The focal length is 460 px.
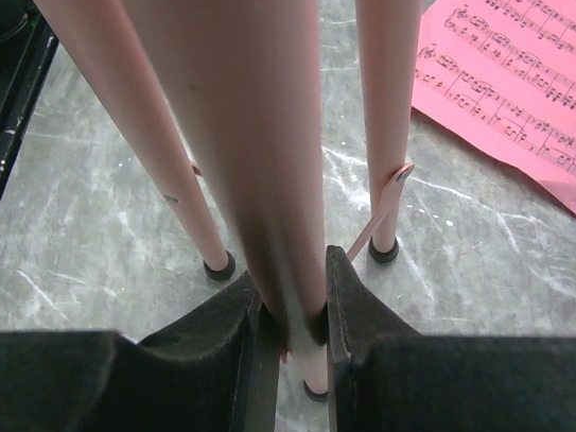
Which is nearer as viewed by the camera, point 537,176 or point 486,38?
point 537,176

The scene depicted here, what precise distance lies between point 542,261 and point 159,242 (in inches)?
10.29

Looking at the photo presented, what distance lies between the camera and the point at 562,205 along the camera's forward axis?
0.31 meters

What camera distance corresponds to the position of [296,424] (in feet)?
0.92

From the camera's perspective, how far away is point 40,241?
0.33 meters

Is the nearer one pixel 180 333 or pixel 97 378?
pixel 97 378

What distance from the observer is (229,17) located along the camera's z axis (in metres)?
0.04

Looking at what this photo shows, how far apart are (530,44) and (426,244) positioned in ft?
0.61

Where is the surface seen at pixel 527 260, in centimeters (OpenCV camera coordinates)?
(16.2, 3.0, 30.0)

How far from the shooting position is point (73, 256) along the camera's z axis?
0.33 m

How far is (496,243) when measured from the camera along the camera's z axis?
305mm

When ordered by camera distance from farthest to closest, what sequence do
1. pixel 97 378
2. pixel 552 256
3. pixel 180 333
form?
1. pixel 552 256
2. pixel 180 333
3. pixel 97 378

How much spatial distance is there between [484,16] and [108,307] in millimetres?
354

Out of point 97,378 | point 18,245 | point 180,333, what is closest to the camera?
point 97,378

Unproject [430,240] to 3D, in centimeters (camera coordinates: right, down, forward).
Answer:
(9.8, 1.7, 31.0)

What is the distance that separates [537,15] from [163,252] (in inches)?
13.54

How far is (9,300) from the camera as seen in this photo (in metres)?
0.32

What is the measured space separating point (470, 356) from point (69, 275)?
33.4 centimetres

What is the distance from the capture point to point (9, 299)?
32.2cm

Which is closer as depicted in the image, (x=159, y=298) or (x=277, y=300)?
(x=277, y=300)

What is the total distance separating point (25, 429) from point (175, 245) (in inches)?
11.77

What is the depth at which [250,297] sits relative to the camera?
0.323 ft

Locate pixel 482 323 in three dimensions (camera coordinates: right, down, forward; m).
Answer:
(0.125, 0.069, 0.290)
